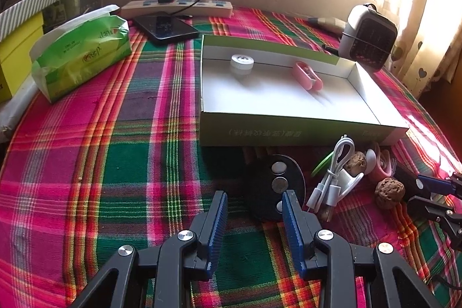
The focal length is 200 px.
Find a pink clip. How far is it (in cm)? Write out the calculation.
Pixel: (308, 75)
Endpoints: (294, 62), (318, 91)
Size in pixels = sqrt((318 - 294)^2 + (91 - 62)^2) = 38 px
Actual size ≈ 4.9 cm
Depth = focal length * actual size / size in pixels = 200 * 4.9 / 38 = 25.8 cm
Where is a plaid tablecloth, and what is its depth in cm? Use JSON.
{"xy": [122, 171], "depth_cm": 12.7}
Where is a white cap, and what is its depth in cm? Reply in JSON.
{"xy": [242, 63], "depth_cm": 21.8}
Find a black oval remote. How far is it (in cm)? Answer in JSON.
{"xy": [281, 184], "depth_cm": 13.0}
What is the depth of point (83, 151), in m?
0.125
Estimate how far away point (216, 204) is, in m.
0.102
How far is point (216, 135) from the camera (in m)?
0.151
